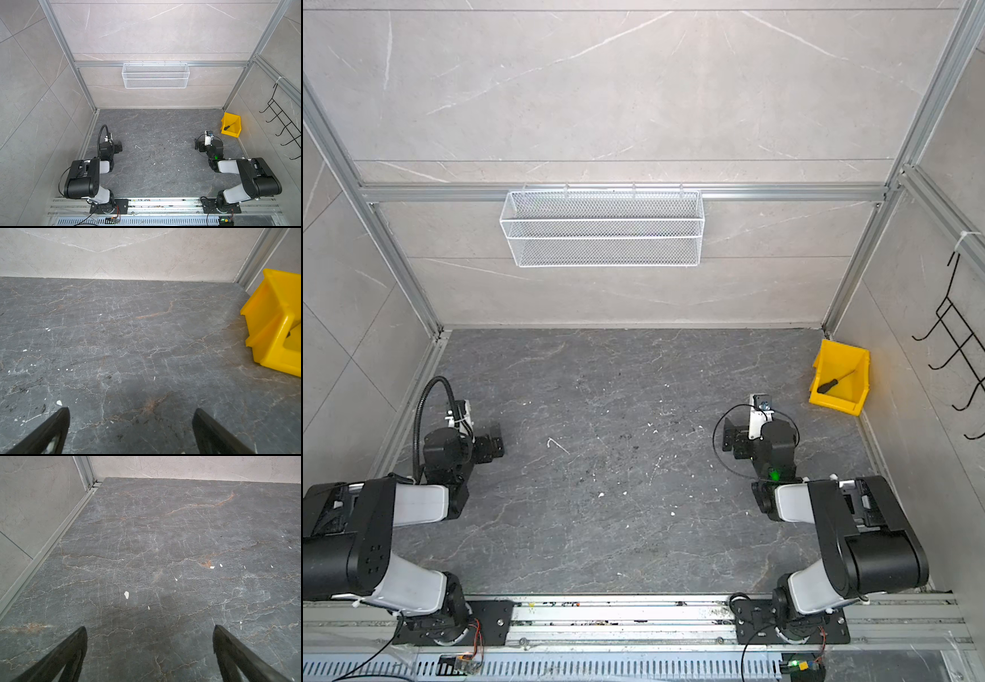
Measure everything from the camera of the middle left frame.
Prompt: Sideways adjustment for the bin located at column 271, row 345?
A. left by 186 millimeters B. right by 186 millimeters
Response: B

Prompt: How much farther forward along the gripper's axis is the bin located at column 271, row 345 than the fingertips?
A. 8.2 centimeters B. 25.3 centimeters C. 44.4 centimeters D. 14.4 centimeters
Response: A

